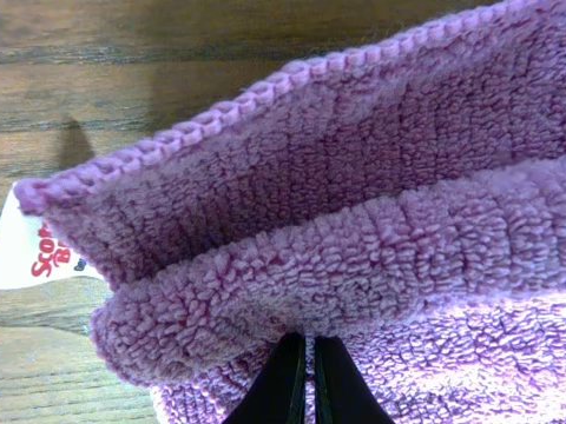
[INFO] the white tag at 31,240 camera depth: 3 inches
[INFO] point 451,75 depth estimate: 3 inches
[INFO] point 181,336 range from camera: 3 inches
